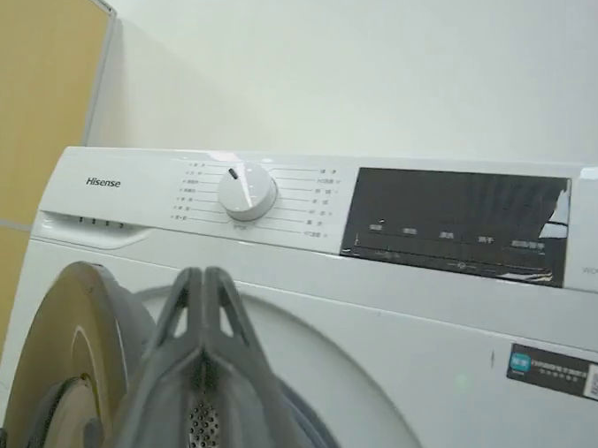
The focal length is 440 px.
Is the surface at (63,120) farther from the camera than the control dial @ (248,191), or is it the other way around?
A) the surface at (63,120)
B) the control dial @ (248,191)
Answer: A) the surface at (63,120)
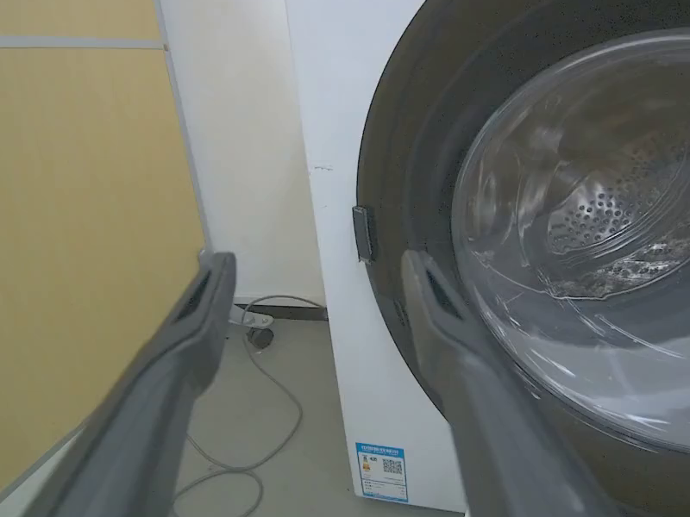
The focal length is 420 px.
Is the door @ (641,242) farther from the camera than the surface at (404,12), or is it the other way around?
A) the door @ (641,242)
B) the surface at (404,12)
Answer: A) the door @ (641,242)
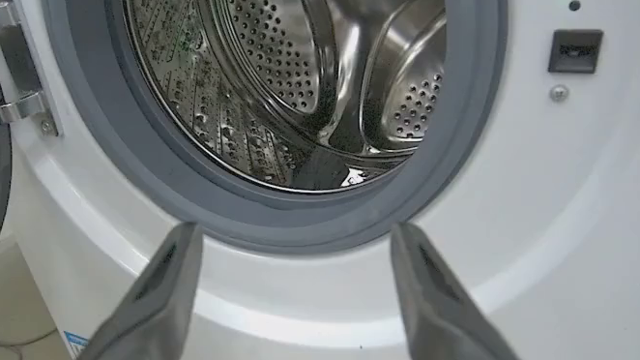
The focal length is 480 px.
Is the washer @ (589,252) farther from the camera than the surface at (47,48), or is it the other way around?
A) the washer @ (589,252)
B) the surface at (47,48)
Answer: B) the surface at (47,48)
